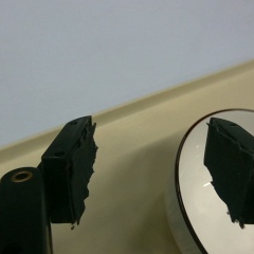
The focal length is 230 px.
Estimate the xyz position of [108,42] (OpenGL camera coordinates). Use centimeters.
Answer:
(-2.2, 10.2, -27.9)

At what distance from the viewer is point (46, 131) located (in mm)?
180

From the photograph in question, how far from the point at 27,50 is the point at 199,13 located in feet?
0.875

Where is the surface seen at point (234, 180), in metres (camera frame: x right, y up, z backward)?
(0.037, -0.018, -0.079)

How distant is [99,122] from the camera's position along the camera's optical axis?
0.200 meters

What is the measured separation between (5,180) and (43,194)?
1.4 cm

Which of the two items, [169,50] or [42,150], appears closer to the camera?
[42,150]

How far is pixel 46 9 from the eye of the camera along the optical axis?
29.7 centimetres

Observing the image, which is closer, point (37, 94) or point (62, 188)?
point (62, 188)

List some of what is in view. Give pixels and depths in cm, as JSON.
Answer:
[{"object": "bare tray", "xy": [127, 159], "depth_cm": 18.8}]

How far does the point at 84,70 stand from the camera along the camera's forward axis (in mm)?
244

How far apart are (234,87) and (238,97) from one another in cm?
1.6

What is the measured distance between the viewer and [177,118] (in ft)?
0.730

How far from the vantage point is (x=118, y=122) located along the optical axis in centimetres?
20.8

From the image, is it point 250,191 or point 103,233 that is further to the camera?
point 103,233

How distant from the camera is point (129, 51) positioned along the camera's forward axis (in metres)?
0.276

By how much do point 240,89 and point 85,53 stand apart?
0.601 ft

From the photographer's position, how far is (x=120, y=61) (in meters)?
0.262
